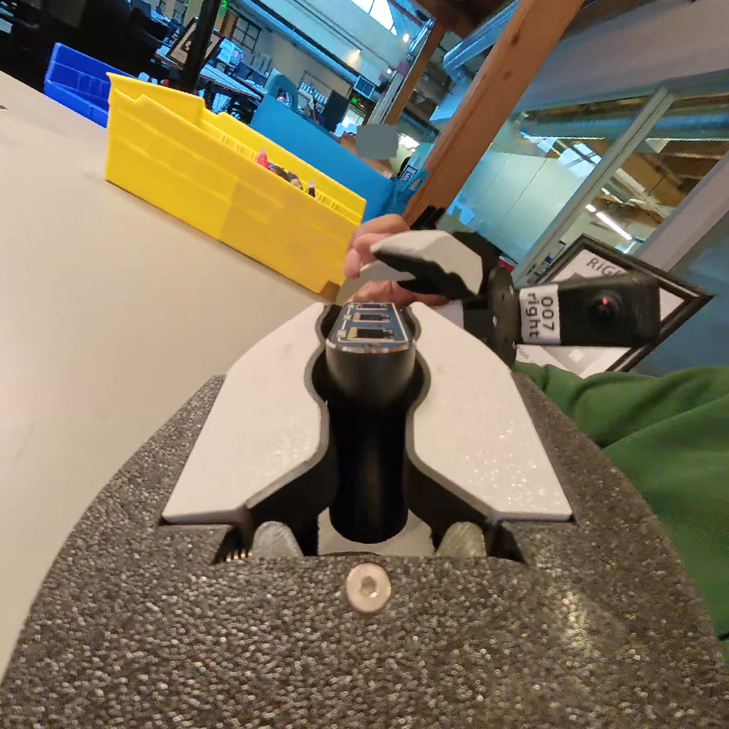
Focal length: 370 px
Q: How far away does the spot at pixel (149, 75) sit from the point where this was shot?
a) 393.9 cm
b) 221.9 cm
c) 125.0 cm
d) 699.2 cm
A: b
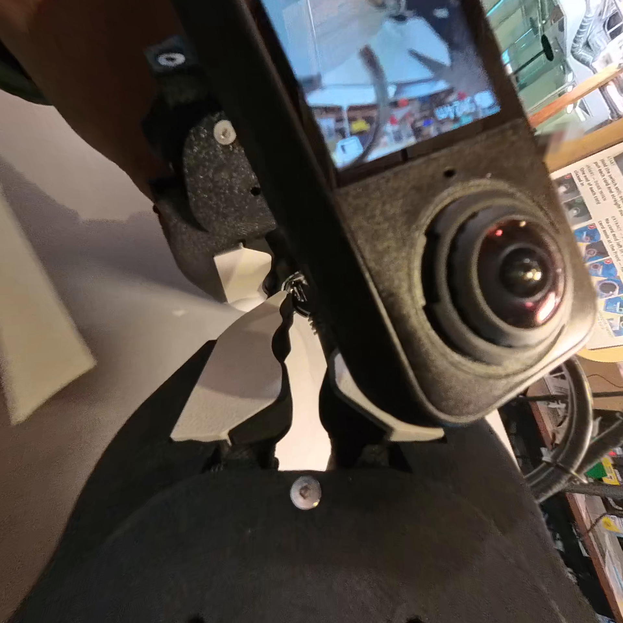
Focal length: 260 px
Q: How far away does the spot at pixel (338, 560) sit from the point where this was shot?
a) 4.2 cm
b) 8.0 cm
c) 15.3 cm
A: a
